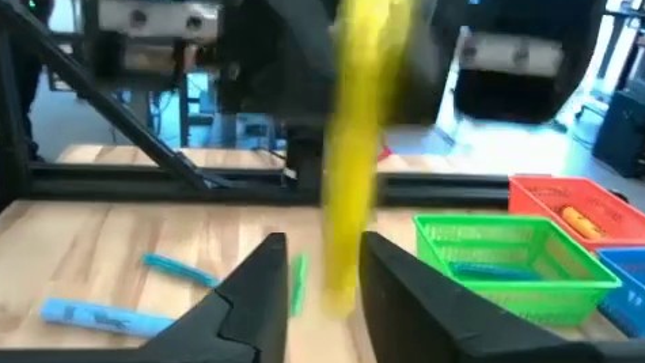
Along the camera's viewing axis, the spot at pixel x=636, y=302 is 39.6 cm out.
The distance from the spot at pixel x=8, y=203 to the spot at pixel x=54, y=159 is 9.9 cm.
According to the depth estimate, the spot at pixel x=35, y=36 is 43.2 cm from the camera.
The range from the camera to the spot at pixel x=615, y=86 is 338.4 cm.
